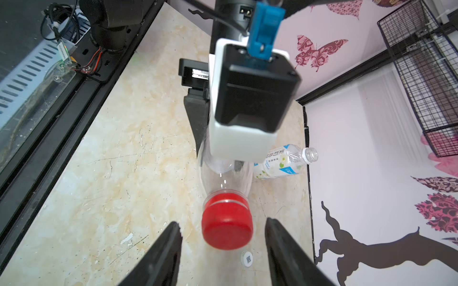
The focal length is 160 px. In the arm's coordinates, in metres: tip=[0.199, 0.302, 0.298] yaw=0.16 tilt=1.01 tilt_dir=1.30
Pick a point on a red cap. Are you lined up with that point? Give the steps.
Red cap: pixel (227, 228)
Going straight down, the gripper lands at: (224, 228)
Gap right in the picture ≈ -0.001 m
Gap up in the picture ≈ 0.000 m
Picture right, in the arm's axes = (cos(yaw), sin(yaw)) = (cos(0.16), sin(0.16)) = (0.987, 0.159)
Picture up, in the arm's axes = (-sin(yaw), cos(yaw)) = (-0.159, 0.987)
Move = gap right × picture right + gap up × picture up = -0.001 × (0.987, 0.159) + 0.000 × (-0.159, 0.987) = (-0.001, 0.000) m
Goal = tip + move = (0.199, 0.302) + (-0.001, 0.000) = (0.198, 0.302) m
Distance to move = √((-0.001)² + 0.000²) = 0.001 m
Lined up (within 0.02 m)? 0.001 < 0.02, so yes
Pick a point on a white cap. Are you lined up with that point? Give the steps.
White cap: pixel (247, 259)
Going straight down, the gripper lands at: (224, 228)
Gap right in the picture ≈ 0.254 m
Gap up in the picture ≈ -0.091 m
Picture right, in the arm's axes = (cos(yaw), sin(yaw)) = (cos(0.16), sin(0.16)) = (0.987, 0.159)
Picture up, in the arm's axes = (-sin(yaw), cos(yaw)) = (-0.159, 0.987)
Move = gap right × picture right + gap up × picture up = 0.254 × (0.987, 0.159) + (-0.091) × (-0.159, 0.987) = (0.265, -0.049) m
Goal = tip + move = (0.199, 0.302) + (0.265, -0.049) = (0.464, 0.253) m
Distance to move = √(0.265² + (-0.049)²) = 0.269 m
Lined up (within 0.02 m)? 0.269 ≥ 0.02, so no
